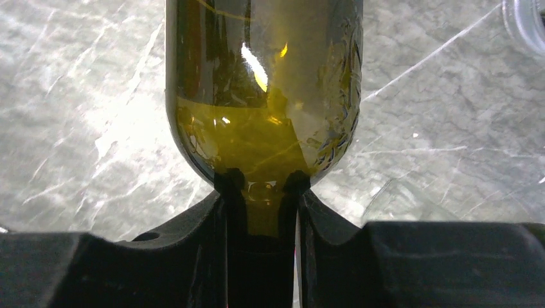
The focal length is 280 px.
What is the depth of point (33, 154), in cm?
22.1
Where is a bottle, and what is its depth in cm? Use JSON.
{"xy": [263, 54], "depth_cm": 8.1}
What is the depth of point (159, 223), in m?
0.243
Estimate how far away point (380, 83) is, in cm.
21.5
